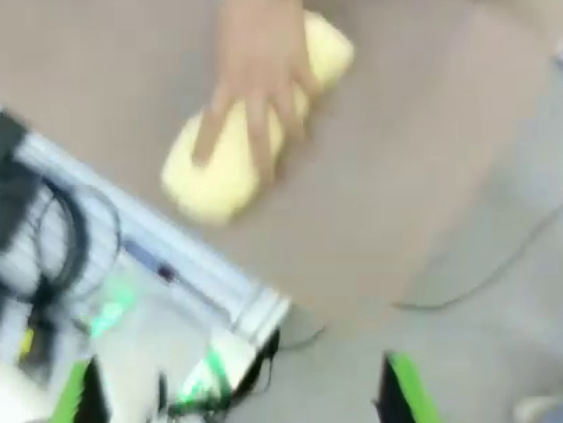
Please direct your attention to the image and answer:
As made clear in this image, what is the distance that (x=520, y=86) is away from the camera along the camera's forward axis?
48.2 cm

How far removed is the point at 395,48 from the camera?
49.3cm

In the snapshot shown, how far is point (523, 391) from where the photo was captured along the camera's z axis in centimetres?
141.1

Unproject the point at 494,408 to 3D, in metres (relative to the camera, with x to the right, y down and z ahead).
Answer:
(0.682, 0.617, 1.426)

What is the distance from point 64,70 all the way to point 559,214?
4.509 feet

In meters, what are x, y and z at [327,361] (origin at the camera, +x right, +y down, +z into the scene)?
(0.141, 0.448, 1.472)

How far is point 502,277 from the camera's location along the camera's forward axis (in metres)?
1.395

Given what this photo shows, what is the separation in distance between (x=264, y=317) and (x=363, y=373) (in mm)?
901

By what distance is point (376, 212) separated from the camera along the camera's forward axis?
50.9cm

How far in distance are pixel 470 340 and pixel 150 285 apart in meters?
1.095

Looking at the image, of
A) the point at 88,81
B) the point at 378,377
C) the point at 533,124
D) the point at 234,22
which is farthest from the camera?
the point at 378,377

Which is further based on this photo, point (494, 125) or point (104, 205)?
point (104, 205)

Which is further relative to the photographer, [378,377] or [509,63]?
[378,377]

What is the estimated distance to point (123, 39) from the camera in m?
0.522

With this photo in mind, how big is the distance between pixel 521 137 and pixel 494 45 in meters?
0.999

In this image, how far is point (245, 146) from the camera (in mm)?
449

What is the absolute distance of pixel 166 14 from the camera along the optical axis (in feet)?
1.689

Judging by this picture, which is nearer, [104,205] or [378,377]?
[104,205]

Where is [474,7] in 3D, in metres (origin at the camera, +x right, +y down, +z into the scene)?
(0.206, -0.214, 0.479)

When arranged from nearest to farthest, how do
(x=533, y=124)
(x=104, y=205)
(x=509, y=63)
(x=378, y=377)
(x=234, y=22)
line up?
(x=234, y=22), (x=509, y=63), (x=104, y=205), (x=533, y=124), (x=378, y=377)

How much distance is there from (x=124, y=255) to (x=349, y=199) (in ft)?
1.147

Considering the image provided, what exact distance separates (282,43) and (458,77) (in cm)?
19.7

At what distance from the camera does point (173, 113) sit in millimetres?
523
